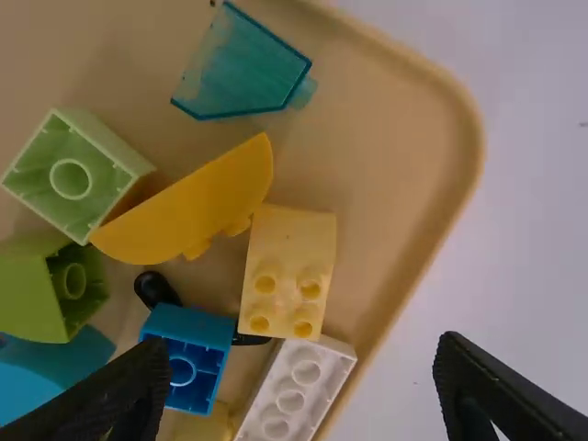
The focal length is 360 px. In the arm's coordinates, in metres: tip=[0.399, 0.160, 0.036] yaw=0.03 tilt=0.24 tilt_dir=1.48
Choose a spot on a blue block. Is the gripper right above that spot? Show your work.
Blue block: at (188, 356)
Going straight down, the gripper lands at: (300, 292)
Error right in the picture ~ -0.042 m
Error up in the picture ~ -0.021 m
Picture right, in the arm's axes = (cos(yaw), sin(yaw)) = (cos(0.03), sin(0.03)) = (1.000, 0.030)
Picture up, in the arm's axes = (-sin(yaw), cos(yaw)) = (-0.030, 1.000)
Move = error right * picture right + error up * picture up = -0.042 * (1.000, 0.030) + (-0.021) * (-0.030, 1.000) = (-0.041, -0.022) m
Goal = tip + move = (0.399, 0.160) + (-0.041, -0.022) = (0.358, 0.138) m
Distance to move = sqrt((-0.041)**2 + (-0.022)**2) = 0.047 m
Lined up (within 0.02 m)? 0.047 >= 0.02, so no
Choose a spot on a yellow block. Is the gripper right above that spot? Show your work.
Yellow block: at (289, 270)
Going straight down, the gripper lands at: (300, 292)
Error right in the picture ~ -0.004 m
Error up in the picture ~ 0.008 m
Picture right, in the arm's axes = (cos(yaw), sin(yaw)) = (cos(0.03), sin(0.03)) = (1.000, 0.030)
Picture up, in the arm's axes = (-sin(yaw), cos(yaw)) = (-0.030, 1.000)
Move = error right * picture right + error up * picture up = -0.004 * (1.000, 0.030) + 0.008 * (-0.030, 1.000) = (-0.004, 0.008) m
Goal = tip + move = (0.399, 0.160) + (-0.004, 0.008) = (0.395, 0.168) m
Distance to move = sqrt((-0.004)**2 + 0.008**2) = 0.009 m
Lined up (within 0.02 m)? 0.009 < 0.02, so yes
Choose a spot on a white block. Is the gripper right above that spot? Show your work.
White block: at (296, 390)
Going straight down, the gripper lands at: (300, 292)
Error right in the picture ~ -0.003 m
Error up in the picture ~ -0.051 m
Picture right, in the arm's axes = (cos(yaw), sin(yaw)) = (cos(0.03), sin(0.03)) = (1.000, 0.030)
Picture up, in the arm's axes = (-sin(yaw), cos(yaw)) = (-0.030, 1.000)
Move = error right * picture right + error up * picture up = -0.003 * (1.000, 0.030) + (-0.051) * (-0.030, 1.000) = (-0.001, -0.051) m
Goal = tip + move = (0.399, 0.160) + (-0.001, -0.051) = (0.398, 0.109) m
Distance to move = sqrt((-0.001)**2 + (-0.051)**2) = 0.051 m
Lined up (within 0.02 m)? 0.051 >= 0.02, so no
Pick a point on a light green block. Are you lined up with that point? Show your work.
Light green block: at (74, 175)
Going straight down, the gripper lands at: (300, 292)
Error right in the picture ~ -0.075 m
Error up in the picture ~ 0.045 m
Picture right, in the arm's axes = (cos(yaw), sin(yaw)) = (cos(0.03), sin(0.03)) = (1.000, 0.030)
Picture up, in the arm's axes = (-sin(yaw), cos(yaw)) = (-0.030, 1.000)
Move = error right * picture right + error up * picture up = -0.075 * (1.000, 0.030) + 0.045 * (-0.030, 1.000) = (-0.076, 0.043) m
Goal = tip + move = (0.399, 0.160) + (-0.076, 0.043) = (0.323, 0.203) m
Distance to move = sqrt((-0.076)**2 + 0.043**2) = 0.087 m
Lined up (within 0.02 m)? 0.087 >= 0.02, so no
